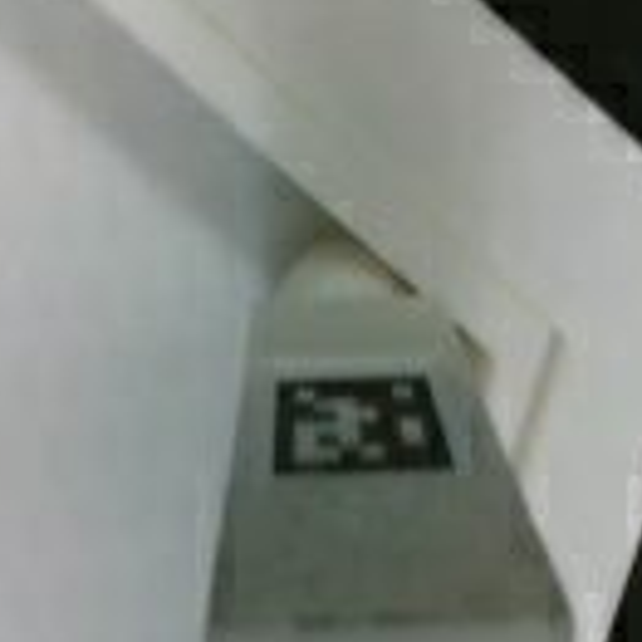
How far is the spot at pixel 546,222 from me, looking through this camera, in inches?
4.9
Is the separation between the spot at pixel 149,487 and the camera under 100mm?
no
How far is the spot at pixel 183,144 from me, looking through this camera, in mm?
150
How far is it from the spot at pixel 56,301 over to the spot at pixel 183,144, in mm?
31
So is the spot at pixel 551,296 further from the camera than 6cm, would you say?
yes
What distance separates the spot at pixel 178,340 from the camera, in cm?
15.5
